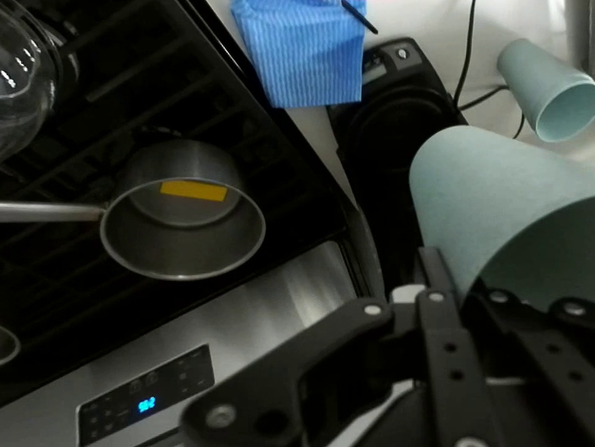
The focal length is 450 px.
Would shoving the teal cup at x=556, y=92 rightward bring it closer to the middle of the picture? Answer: No
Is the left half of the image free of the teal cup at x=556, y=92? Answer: Yes
